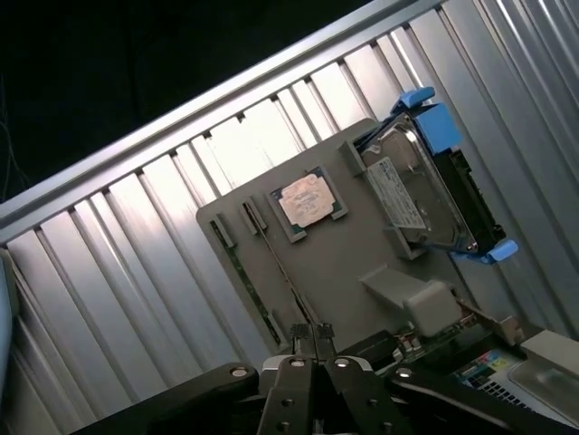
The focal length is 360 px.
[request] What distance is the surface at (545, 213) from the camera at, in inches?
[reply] 14.8
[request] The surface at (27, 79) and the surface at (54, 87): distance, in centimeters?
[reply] 9.9
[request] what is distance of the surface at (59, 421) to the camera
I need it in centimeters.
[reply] 36.2
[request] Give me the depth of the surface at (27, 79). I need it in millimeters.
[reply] 1131
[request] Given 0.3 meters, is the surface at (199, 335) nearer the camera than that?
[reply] no
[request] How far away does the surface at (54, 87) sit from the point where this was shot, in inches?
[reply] 44.1
